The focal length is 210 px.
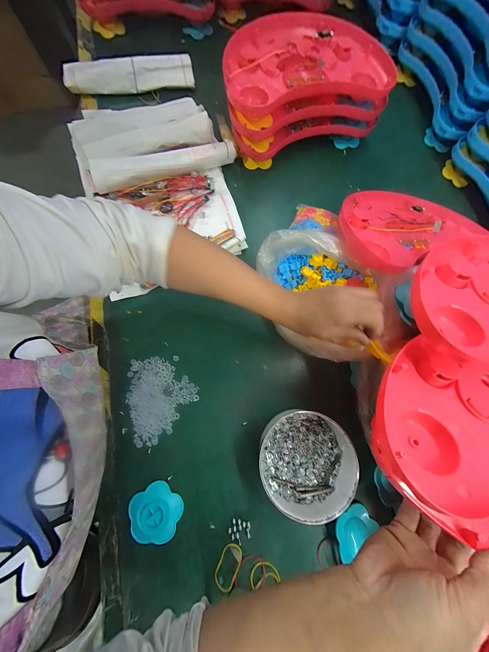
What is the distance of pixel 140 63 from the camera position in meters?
0.528

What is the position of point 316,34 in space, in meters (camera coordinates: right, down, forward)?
(0.144, -0.585, 0.419)

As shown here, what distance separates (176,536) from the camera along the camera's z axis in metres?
0.318

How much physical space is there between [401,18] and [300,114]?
0.455m

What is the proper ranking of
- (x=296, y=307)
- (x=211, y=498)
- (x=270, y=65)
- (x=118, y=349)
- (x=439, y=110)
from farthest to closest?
(x=439, y=110), (x=270, y=65), (x=118, y=349), (x=211, y=498), (x=296, y=307)

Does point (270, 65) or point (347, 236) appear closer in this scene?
point (347, 236)

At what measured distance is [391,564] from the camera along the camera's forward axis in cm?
19.6

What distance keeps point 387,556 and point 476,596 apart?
0.060m

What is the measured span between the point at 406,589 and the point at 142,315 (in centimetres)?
46.1

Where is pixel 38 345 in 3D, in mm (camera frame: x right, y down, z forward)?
(-202, 19, 204)

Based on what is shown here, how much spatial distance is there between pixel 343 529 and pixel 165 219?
0.518 meters

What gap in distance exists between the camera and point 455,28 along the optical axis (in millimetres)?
439

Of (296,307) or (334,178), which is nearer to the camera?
(296,307)

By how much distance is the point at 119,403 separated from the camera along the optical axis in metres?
0.353

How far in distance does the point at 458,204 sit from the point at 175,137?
0.668 meters

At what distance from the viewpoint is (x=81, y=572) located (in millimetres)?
477

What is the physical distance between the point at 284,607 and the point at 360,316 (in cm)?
30.0

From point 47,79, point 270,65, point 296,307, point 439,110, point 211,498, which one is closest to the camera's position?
point 296,307

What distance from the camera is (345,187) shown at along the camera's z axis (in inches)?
20.51

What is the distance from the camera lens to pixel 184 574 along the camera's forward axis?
0.309 metres

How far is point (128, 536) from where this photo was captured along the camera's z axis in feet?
1.010

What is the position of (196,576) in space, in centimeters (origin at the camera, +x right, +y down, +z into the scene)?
(-7.2, 37.0, 30.9)

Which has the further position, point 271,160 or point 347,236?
point 271,160
